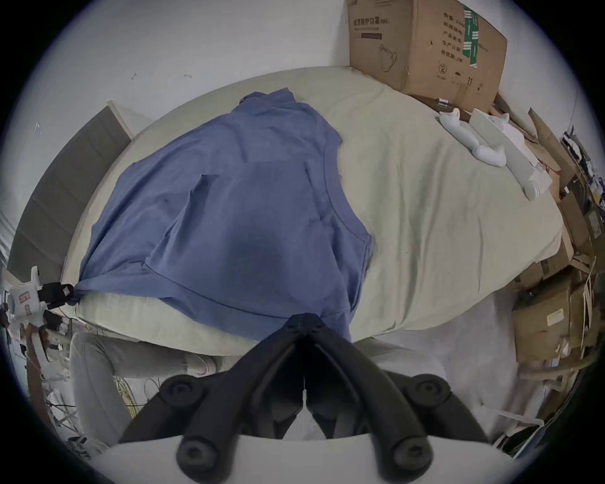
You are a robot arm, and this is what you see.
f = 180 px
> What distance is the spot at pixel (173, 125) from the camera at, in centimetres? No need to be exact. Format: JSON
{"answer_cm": 47}
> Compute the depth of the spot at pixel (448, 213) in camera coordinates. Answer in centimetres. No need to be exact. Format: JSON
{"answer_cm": 18}
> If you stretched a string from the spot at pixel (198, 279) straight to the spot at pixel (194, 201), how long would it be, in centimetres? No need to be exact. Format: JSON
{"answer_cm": 11}
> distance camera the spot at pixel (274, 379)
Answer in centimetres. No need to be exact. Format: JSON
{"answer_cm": 6}
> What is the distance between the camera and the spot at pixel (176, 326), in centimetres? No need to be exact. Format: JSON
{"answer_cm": 16}
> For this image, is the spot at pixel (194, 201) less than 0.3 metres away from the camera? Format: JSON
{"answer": true}
